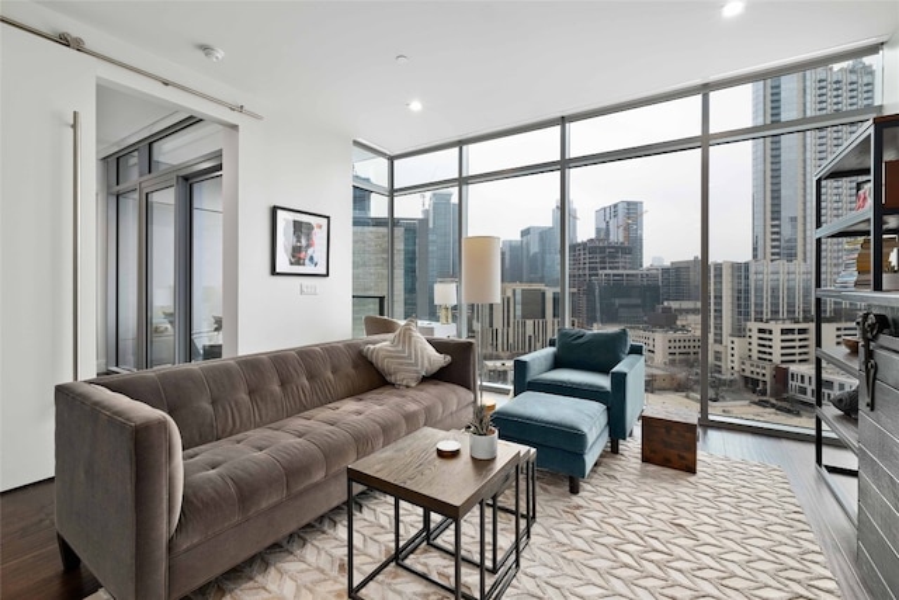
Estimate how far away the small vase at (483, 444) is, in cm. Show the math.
Edge pixels: (490, 429), (490, 460)
Physical span ≈ 12.1 cm
Span in pixels = 460 − 429 = 31 px
Focal length ≈ 400 px
Distance from the camera = focal length × physical span ÷ span in pixels = 400 × 12.1 ÷ 31 = 156.1 cm
